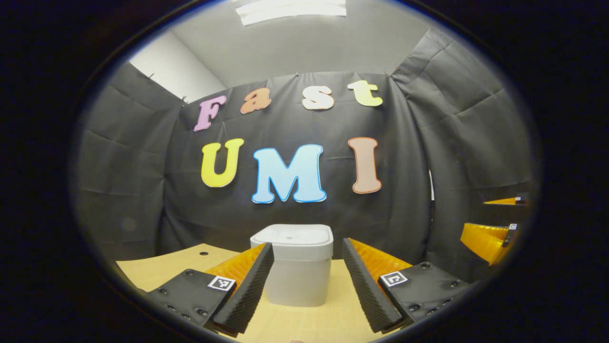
Question: What is the depth value of the spot at (x=264, y=208)? Measure in centimeters.
Answer: Roughly 84.3 centimetres.

Question: Is the spot at (x=280, y=289) farther from the camera than the spot at (x=195, y=183), or is it the other way around?
Answer: That's the spot at (x=195, y=183).

Question: What distance separates the spot at (x=310, y=154) from the camera? Measure in centimeters.
Answer: Roughly 85.7 centimetres from the viewpoint.

Question: What is the true 3D distance from the spot at (x=245, y=82) to the spot at (x=264, y=208)? Measure in centimeters.
Answer: 306.1 centimetres or so.

Question: Checking: how far is the spot at (x=211, y=136) from my camera right now? Measure in centimeters.
Answer: It's about 100.6 centimetres away.

Question: whether the spot at (x=245, y=82) is farther from the viewer than the spot at (x=303, y=282)
(Y/N)
Answer: Y

Question: I want to know how far the spot at (x=211, y=136) is from the spot at (x=195, y=183). Measure in centimeters.
Answer: approx 42.8 centimetres

Question: Any idea how far the spot at (x=303, y=282) is from the spot at (x=310, y=154)? Measure in centimeters.
Answer: Roughly 71.4 centimetres in a straight line.

